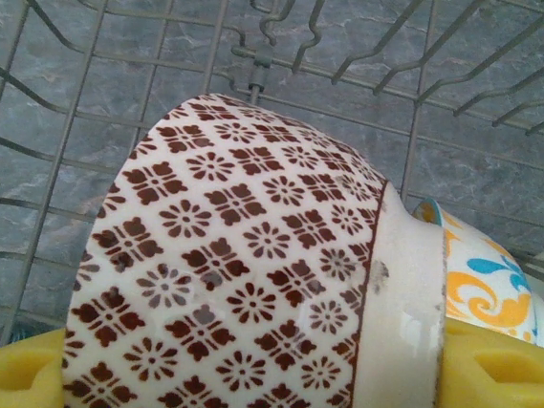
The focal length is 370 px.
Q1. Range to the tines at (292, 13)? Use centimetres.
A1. Maybe 28.0cm.

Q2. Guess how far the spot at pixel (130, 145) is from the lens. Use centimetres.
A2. I'd say 25.3cm.

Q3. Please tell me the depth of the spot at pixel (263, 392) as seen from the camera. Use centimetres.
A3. Depth: 6.3cm.

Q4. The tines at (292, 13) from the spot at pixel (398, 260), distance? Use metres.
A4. About 0.258m, straight-line.

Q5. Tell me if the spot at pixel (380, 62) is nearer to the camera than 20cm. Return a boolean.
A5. False

